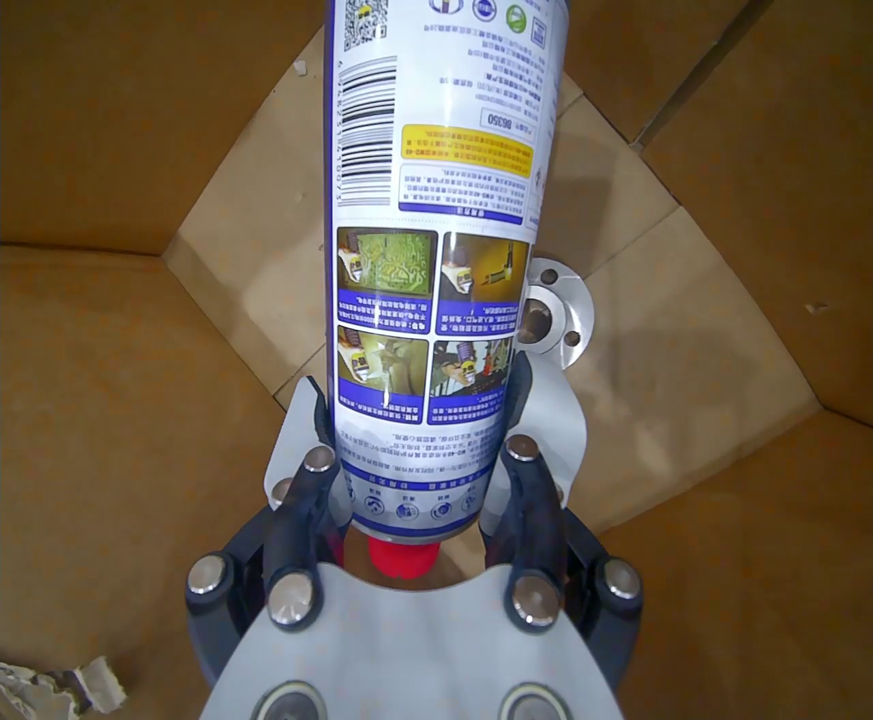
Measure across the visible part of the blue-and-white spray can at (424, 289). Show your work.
True size ~ 5.2 cm
Endpoints: (329, 289), (526, 289)
Size in the image = 526 - 329 = 197 px
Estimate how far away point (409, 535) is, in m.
0.099
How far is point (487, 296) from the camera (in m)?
0.080
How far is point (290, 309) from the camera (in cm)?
19.0
